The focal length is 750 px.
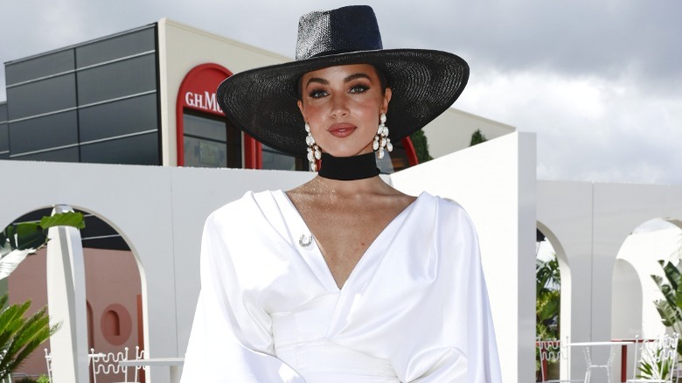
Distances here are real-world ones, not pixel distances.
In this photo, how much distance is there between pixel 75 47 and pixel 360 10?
1533 centimetres

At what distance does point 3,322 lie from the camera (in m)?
6.13

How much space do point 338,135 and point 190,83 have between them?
1278cm

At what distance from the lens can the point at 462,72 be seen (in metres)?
2.31

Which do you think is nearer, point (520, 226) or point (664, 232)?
point (520, 226)

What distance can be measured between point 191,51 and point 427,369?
44.0 ft

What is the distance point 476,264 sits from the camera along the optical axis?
2066 millimetres

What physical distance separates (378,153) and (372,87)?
0.21 metres

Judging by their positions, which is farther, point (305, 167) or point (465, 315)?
point (305, 167)

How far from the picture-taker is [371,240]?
206cm

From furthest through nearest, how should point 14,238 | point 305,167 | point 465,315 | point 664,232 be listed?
point 305,167 → point 664,232 → point 14,238 → point 465,315

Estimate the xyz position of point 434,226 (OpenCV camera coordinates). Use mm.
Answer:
(256, 95, 2066)

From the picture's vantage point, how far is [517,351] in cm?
682

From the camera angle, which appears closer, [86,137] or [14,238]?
[14,238]

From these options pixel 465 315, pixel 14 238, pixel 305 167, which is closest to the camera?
pixel 465 315

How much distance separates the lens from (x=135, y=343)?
16312 millimetres

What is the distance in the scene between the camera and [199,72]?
14.6 meters

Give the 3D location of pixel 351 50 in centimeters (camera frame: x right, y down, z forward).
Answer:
(3, -39, 207)

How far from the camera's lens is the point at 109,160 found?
15836mm

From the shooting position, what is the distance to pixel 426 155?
19.5m

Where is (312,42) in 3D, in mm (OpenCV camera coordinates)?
(-79, -416, 2096)

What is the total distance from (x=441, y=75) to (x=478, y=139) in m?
19.6

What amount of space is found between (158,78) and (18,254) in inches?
333
